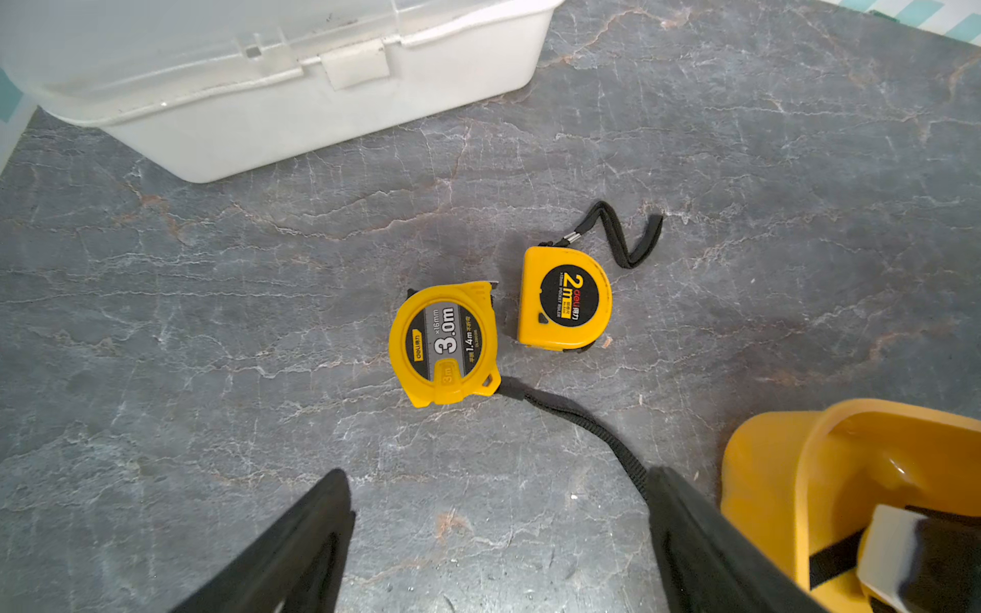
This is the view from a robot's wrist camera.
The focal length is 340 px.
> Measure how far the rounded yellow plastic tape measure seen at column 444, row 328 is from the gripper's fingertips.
98mm.
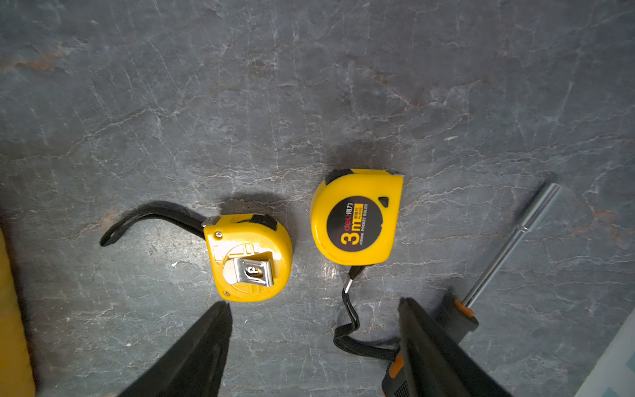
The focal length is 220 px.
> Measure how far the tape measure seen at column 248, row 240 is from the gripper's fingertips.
70mm.
